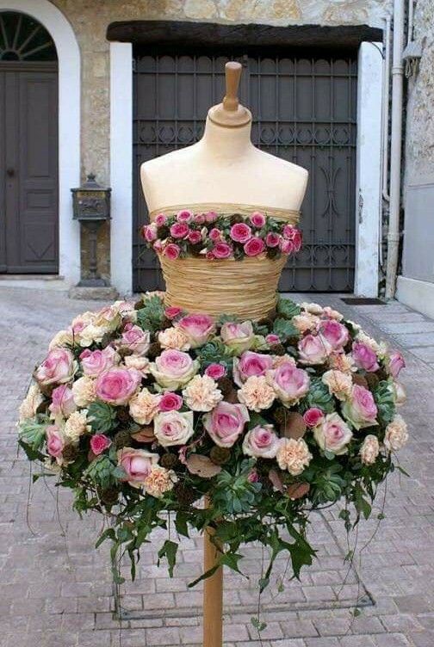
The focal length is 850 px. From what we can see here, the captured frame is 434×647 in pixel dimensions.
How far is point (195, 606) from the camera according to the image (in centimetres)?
284

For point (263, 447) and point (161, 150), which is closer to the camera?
point (263, 447)

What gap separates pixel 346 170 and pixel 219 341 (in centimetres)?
705

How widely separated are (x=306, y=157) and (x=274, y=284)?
6696 mm

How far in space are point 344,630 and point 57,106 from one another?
6.77m

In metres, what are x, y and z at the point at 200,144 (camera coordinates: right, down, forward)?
(-0.04, -0.46, 2.18)

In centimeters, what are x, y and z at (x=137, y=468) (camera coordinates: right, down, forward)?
(-17, 30, 178)

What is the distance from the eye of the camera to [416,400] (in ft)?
17.2

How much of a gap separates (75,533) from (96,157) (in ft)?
17.9

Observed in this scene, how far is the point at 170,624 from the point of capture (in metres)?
2.72

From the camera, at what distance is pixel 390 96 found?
8.39 metres

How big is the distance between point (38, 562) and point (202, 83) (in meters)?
6.25

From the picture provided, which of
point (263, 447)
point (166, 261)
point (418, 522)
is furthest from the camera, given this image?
point (418, 522)

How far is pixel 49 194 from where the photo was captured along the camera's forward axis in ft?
28.0

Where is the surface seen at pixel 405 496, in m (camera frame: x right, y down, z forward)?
(0.84, 0.77, 3.82)

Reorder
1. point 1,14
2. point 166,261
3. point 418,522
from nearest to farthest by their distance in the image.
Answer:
point 166,261 → point 418,522 → point 1,14

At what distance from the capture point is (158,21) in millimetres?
8141

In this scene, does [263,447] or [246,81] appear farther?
[246,81]

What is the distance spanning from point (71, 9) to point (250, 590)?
6701 mm

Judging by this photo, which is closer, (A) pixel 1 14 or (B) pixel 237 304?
(B) pixel 237 304

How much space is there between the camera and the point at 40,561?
3.14m

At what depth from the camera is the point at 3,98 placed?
834cm

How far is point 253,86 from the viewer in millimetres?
8500
